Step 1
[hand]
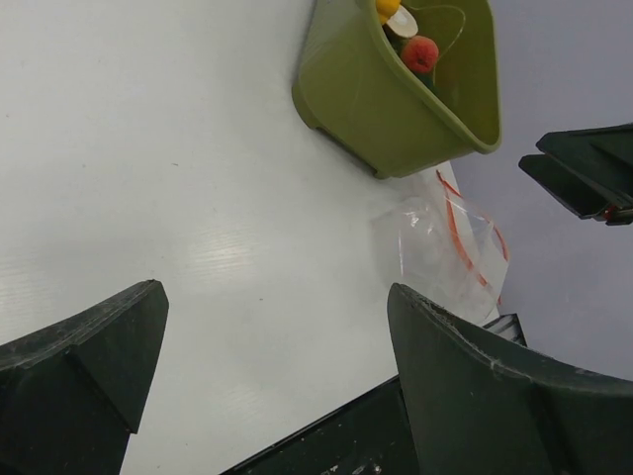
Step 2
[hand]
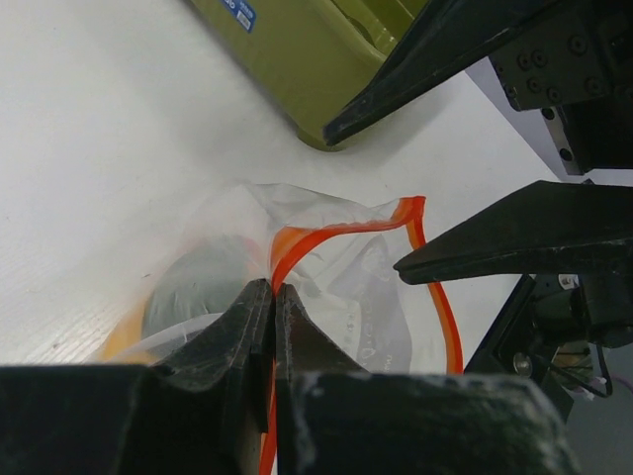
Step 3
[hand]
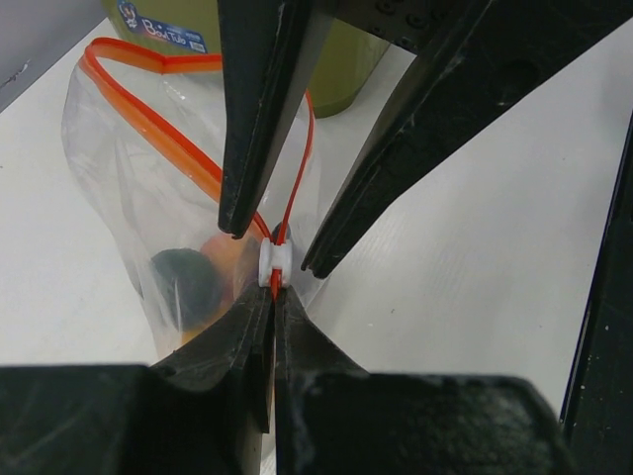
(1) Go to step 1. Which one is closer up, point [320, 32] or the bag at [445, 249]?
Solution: point [320, 32]
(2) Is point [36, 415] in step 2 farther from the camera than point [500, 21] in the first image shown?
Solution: nope
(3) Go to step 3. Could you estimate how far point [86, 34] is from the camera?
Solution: 61.1 centimeters
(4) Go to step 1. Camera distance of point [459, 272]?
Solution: 77.7 centimeters
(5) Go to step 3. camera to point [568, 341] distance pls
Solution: 36.6 centimeters
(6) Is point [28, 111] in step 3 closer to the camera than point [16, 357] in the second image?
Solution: nope
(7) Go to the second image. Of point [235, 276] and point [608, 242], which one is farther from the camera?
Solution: point [235, 276]
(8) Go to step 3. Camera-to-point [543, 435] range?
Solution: 3.2 centimeters
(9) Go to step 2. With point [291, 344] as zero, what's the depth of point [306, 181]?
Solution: 40.4 centimeters
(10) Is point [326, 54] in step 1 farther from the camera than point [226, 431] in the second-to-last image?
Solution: yep
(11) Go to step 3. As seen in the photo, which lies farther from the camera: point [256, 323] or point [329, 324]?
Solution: point [329, 324]
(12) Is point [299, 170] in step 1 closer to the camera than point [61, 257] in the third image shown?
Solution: nope
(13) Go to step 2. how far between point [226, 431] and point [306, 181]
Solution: 44.7 centimeters
